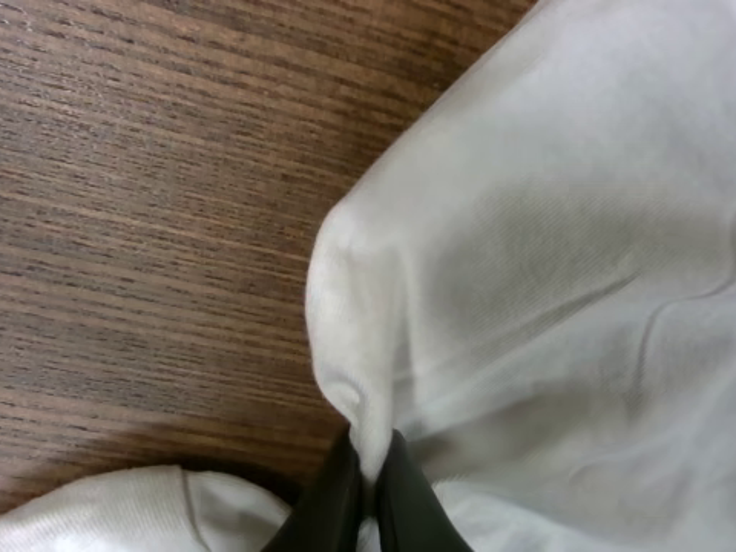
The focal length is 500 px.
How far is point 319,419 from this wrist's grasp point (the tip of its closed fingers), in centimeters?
1.1

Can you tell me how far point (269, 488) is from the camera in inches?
3.96

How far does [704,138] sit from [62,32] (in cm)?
11.2

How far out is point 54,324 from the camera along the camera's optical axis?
3.46 inches

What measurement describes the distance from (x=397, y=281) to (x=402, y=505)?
3.9 centimetres

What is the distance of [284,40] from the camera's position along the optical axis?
0.267 feet

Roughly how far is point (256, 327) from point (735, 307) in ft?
0.319

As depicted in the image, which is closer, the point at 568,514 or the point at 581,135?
the point at 581,135

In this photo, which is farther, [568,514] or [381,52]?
[568,514]

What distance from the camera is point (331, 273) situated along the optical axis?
0.089 meters

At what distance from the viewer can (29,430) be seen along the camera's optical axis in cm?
9.2

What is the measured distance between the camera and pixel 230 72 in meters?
0.081

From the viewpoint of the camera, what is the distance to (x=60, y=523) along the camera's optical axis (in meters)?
0.092

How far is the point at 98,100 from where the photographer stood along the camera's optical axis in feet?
0.264

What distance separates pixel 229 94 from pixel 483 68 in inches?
1.69

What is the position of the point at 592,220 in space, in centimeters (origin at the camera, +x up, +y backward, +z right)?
(1.1, -9.3, 4.2)

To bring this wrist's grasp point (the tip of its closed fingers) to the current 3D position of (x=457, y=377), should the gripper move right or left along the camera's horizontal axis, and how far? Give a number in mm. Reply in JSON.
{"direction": "right", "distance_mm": 17}

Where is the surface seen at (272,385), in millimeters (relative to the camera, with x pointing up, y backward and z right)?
(-21, -95, -18)

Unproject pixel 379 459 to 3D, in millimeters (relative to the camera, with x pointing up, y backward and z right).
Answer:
(-30, -81, 2)

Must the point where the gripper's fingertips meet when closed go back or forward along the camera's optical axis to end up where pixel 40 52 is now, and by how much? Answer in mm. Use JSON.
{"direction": "back", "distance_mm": 17}

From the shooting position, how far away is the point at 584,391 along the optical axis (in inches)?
4.01

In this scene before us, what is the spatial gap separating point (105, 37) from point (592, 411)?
11.3 centimetres

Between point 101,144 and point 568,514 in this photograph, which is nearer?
point 101,144

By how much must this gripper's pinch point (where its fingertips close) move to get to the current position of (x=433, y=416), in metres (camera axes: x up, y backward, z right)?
(0.006, -0.003, 0.013)

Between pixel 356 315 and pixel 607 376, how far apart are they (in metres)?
0.054
